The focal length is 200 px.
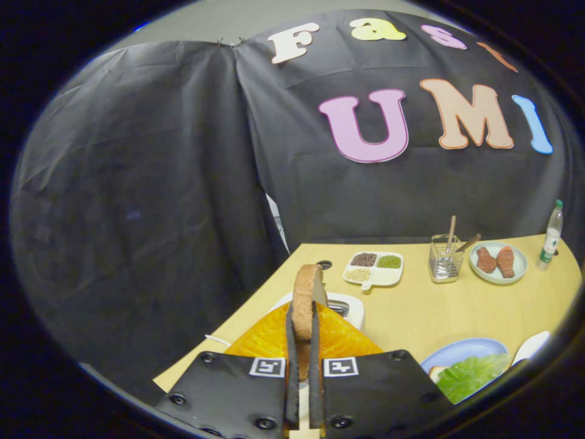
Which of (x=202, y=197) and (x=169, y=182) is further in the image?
(x=202, y=197)

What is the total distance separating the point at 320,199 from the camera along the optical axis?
78.7 centimetres

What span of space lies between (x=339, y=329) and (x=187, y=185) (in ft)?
2.068

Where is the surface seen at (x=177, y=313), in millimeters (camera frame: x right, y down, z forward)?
(-390, 347, 510)

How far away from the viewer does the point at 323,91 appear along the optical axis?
613mm

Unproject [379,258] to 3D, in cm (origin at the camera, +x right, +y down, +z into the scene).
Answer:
(26.2, 13.5, 54.9)

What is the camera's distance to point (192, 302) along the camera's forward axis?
566 mm

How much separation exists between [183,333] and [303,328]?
67.3 centimetres

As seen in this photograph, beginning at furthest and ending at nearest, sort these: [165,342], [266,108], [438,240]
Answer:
[266,108] > [438,240] > [165,342]

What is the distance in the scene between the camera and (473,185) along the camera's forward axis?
0.488 meters

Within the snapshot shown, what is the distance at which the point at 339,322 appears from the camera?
0.348 ft

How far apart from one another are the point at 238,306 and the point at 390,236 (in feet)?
2.260

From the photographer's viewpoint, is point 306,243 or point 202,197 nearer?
point 202,197

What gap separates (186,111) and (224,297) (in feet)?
2.579

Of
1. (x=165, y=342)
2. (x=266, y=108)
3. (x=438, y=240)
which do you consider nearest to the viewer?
(x=165, y=342)

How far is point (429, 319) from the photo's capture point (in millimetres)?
285

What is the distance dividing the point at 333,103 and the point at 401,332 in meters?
0.827

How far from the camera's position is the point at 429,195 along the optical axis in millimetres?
593

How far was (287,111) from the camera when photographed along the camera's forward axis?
0.703 metres

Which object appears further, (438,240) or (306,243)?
(306,243)

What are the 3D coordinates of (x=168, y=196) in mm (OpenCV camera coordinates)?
(-381, -86, 526)

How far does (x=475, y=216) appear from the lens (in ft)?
1.700

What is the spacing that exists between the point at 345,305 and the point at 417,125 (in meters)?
0.682
